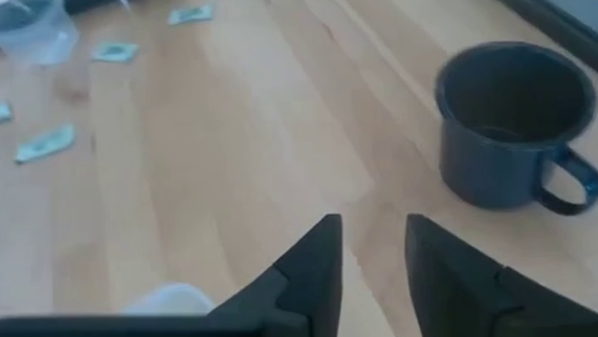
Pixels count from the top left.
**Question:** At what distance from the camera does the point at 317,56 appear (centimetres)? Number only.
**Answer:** 45.9

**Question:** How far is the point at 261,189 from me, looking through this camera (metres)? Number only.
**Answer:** 0.368

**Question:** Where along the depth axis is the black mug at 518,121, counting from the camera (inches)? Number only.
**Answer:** 12.6

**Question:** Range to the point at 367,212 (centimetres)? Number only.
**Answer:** 33.1

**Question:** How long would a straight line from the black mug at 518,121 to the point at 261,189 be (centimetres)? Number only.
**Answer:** 22.8

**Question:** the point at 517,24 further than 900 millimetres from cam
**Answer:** No

